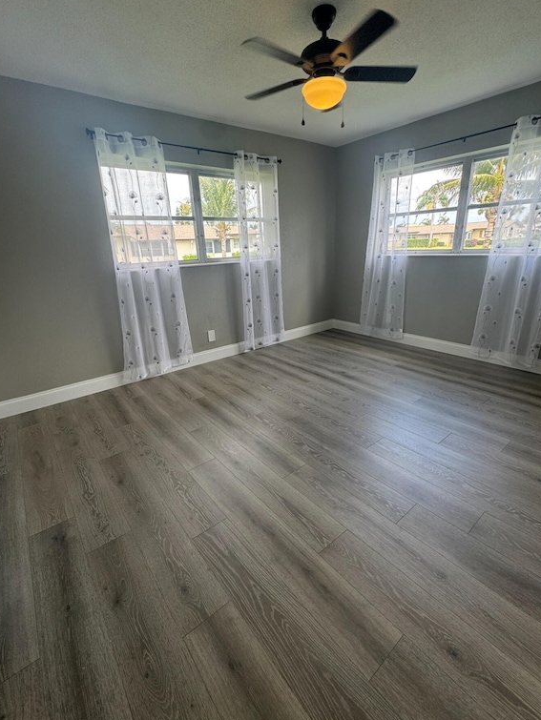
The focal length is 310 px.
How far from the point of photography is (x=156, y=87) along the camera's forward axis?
251 cm

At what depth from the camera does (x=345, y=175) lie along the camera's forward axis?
425 cm

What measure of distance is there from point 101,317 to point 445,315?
369 centimetres

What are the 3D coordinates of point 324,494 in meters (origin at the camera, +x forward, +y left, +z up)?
(1.70, -0.30, -0.72)

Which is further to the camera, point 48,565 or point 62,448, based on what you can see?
point 62,448

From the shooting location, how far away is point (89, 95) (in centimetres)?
255

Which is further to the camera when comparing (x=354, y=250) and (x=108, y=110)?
(x=354, y=250)

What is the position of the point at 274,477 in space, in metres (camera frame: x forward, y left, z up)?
(1.85, -0.03, -0.68)

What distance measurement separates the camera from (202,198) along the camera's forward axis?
334cm

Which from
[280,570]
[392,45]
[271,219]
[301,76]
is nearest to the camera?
[280,570]

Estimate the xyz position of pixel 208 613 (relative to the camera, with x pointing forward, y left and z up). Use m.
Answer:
(1.19, 0.23, -0.93)

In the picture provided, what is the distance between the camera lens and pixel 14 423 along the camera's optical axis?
255 centimetres

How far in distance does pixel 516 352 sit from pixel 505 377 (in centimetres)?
34

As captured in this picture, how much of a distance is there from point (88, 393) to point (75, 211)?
1613 mm

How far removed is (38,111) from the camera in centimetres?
238

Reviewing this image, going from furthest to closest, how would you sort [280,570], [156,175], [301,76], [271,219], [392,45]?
[271,219] > [156,175] > [301,76] > [392,45] > [280,570]

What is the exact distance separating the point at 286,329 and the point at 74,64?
323 cm

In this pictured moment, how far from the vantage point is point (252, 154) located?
345cm

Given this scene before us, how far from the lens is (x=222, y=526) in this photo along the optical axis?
1.54m

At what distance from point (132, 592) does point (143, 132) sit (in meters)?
3.45

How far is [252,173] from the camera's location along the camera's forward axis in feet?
11.5

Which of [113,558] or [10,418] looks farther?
[10,418]

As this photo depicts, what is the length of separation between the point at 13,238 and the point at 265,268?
2389 millimetres
